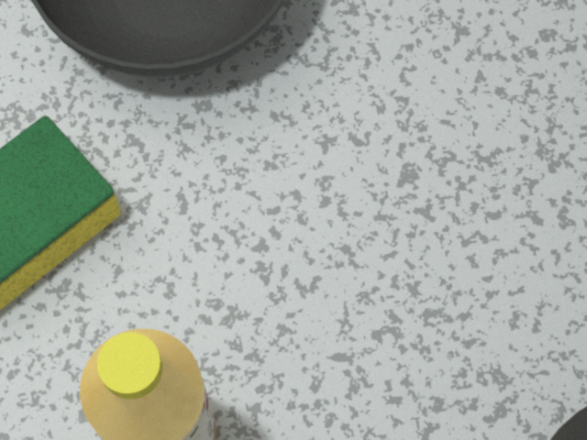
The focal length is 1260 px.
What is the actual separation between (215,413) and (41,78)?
25.7 centimetres

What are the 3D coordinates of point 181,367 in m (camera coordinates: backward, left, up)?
(-0.639, 0.057, -0.074)

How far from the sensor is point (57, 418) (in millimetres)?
762

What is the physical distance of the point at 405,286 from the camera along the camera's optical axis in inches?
31.14

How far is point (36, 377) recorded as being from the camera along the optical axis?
771 millimetres

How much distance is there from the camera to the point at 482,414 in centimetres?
76.2

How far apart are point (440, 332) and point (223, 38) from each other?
9.57 inches

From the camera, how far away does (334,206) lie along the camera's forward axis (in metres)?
0.810

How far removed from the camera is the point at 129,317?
784 millimetres

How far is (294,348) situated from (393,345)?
2.38 inches

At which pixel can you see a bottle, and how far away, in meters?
(146, 390), 0.603 meters

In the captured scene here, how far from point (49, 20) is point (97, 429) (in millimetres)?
282

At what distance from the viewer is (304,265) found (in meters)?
0.796

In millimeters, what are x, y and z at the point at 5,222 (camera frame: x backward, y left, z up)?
(-764, 174, -1)

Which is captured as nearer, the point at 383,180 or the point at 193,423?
the point at 193,423

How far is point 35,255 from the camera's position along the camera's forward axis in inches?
29.93

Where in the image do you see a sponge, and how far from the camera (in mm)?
[16, 215], 766 mm

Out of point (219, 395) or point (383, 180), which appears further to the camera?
point (383, 180)

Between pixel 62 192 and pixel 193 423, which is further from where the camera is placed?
pixel 62 192
